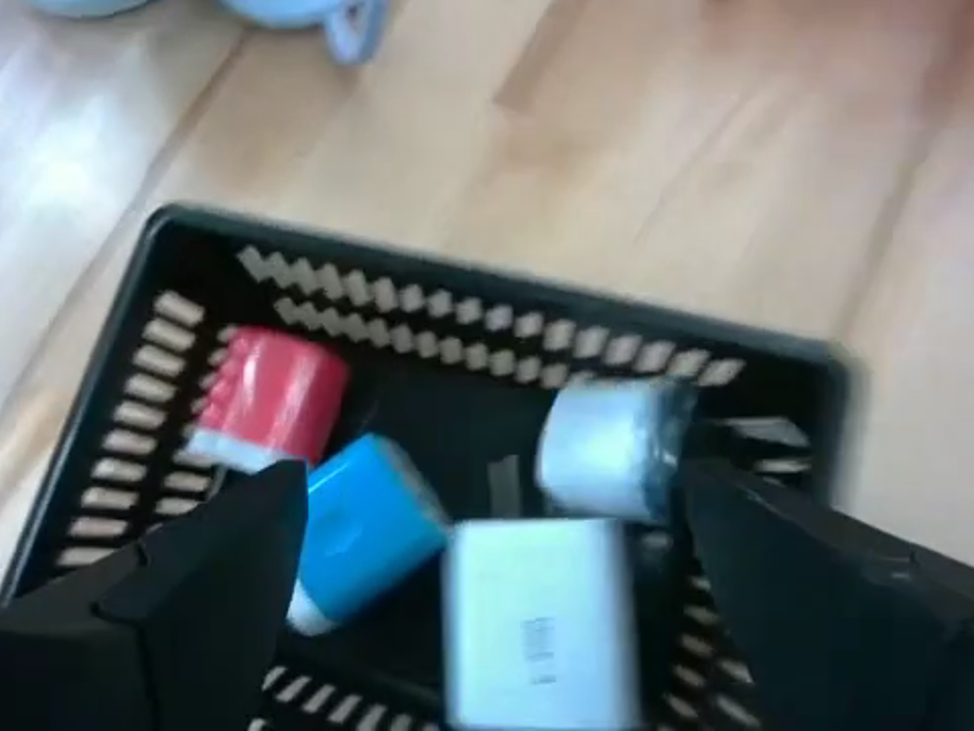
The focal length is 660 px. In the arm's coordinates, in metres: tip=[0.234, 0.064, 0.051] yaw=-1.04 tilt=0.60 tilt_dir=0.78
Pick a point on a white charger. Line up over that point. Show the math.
White charger: at (540, 628)
Going straight down, the gripper lands at: (526, 500)
Gap right in the image ≈ 0.004 m
Gap up in the image ≈ -0.028 m
Image right, in the arm's axes = (cos(yaw), sin(yaw)) = (cos(-1.04), sin(-1.04)) = (0.506, -0.862)
Image up, in the arm's axes = (-sin(yaw), cos(yaw)) = (0.862, 0.506)
Move = gap right · image right + gap up · image up = 0.004 · (0.506, -0.862) + (-0.028) · (0.862, 0.506) = (-0.022, -0.018) m
New position = tip + move = (0.234, 0.064) + (-0.022, -0.018) = (0.212, 0.046) m
Distance to move = √((-0.022)² + (-0.018)²) = 0.028 m
Lined up already (within 0.02 m)? 0.028 ≥ 0.02, so no
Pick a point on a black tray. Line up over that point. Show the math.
Black tray: at (463, 342)
Going straight down, the gripper lands at: (526, 500)
Gap right in the image ≈ -0.013 m
Gap up in the image ≈ 0.038 m
Image right, in the arm's axes = (cos(yaw), sin(yaw)) = (cos(-1.04), sin(-1.04)) = (0.506, -0.862)
Image up, in the arm's axes = (-sin(yaw), cos(yaw)) = (0.862, 0.506)
Move = gap right · image right + gap up · image up = -0.013 · (0.506, -0.862) + 0.038 · (0.862, 0.506) = (0.026, 0.030) m
New position = tip + move = (0.234, 0.064) + (0.026, 0.030) = (0.260, 0.094) m
Distance to move = √(0.026² + 0.030²) = 0.040 m
Lined up already (within 0.02 m)? 0.040 ≥ 0.02, so no
